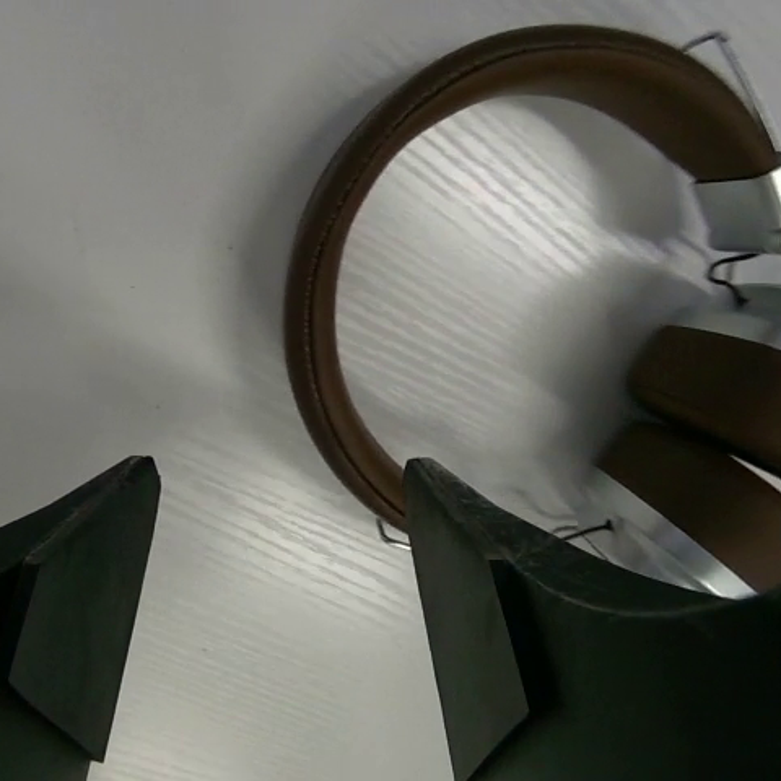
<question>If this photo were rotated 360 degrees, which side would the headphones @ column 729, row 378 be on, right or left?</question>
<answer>Right.</answer>
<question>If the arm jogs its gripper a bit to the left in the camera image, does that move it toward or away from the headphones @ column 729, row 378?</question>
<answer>Away from.</answer>
